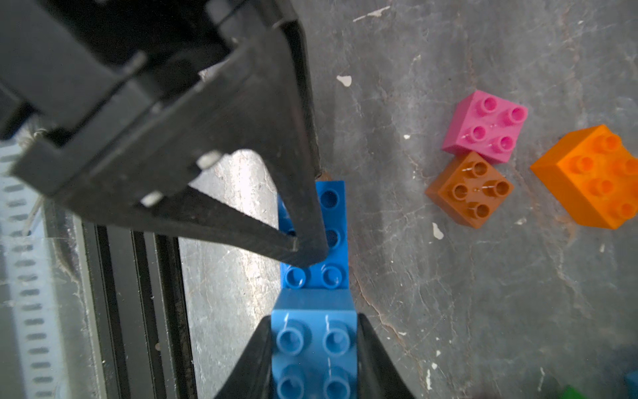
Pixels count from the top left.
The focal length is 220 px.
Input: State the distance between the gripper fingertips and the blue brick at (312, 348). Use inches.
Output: Approximately 0.6 inches
